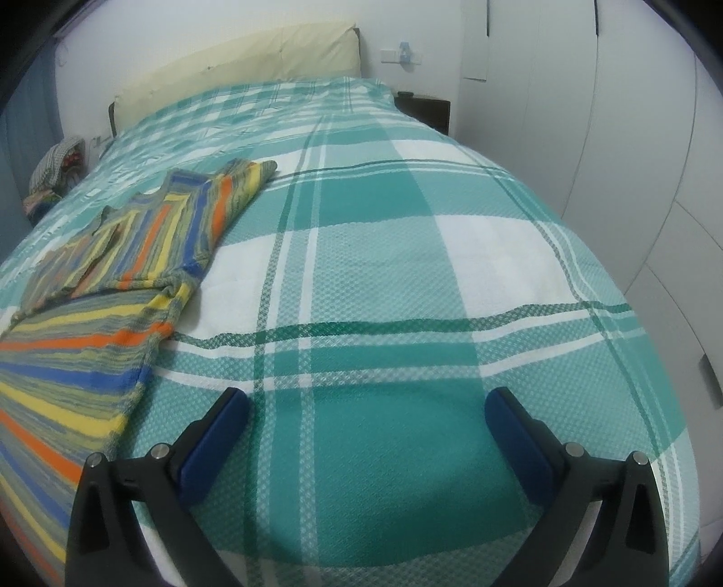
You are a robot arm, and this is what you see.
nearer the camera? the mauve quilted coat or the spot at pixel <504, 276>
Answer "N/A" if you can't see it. N/A
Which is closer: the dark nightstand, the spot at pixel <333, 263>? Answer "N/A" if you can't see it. The spot at pixel <333, 263> is closer.
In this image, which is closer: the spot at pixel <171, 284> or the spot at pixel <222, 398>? The spot at pixel <222, 398> is closer to the camera.
